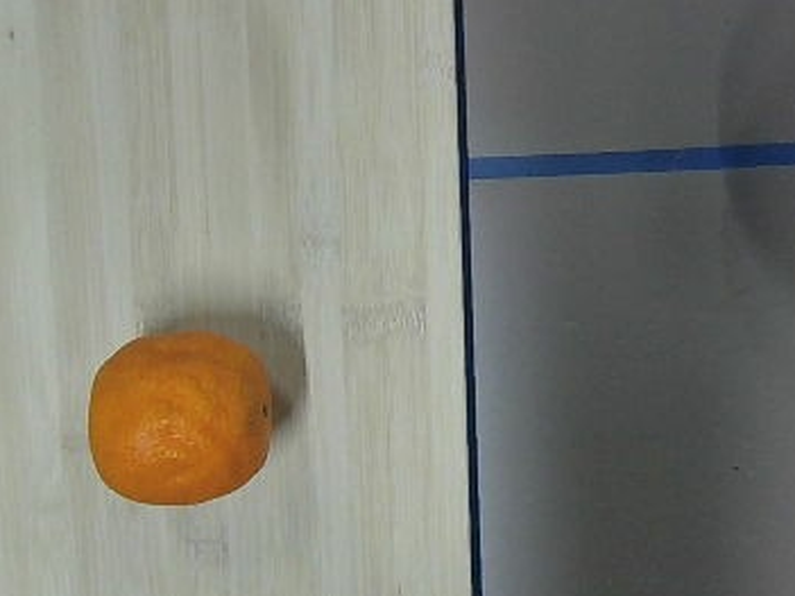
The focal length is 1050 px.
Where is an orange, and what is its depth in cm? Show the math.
Location: (180, 420)
Opposite edges: (89, 419), (275, 419)
Apparent size = 275 − 89 = 186 px
Real size ≈ 7.5 cm
Distance from the camera = focal length × real size / apparent size = 1050 × 7.5 / 186 = 42.3 cm
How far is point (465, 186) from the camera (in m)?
0.480
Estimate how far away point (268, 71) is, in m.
0.461
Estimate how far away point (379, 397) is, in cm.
48.4
